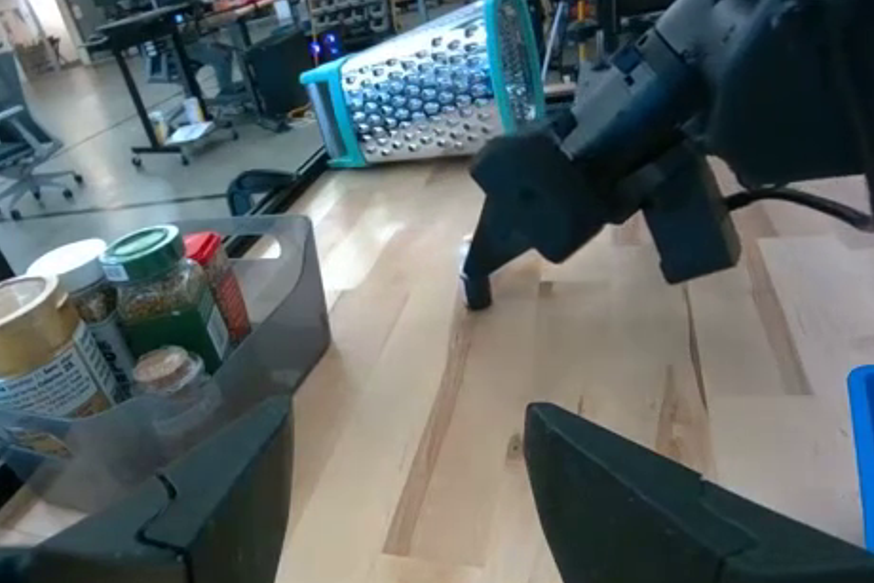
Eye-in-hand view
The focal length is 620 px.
[request] What lateral correction lines the TCP up with the white cap located at x=69, y=263? Report lengths in m. Return JSON. Use signs: + is right.
[reply] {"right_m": -0.165}
[request] How far forward until the jaws are level with the grey bin located at x=118, y=443? Report lengths in m. Return JSON.
[reply] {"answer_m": 0.141}
[request] Would the white cap located at x=69, y=263 remain out ahead of the end effector after it moves 0.1 m forward? Return JSON.
[reply] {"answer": true}
[request] Q: in the gripper's frame, how should the end effector translate to align with the grey bin located at x=118, y=443? Report lengths in m. Return JSON. Positive means right and up.
[reply] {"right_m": -0.116, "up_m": -0.091}
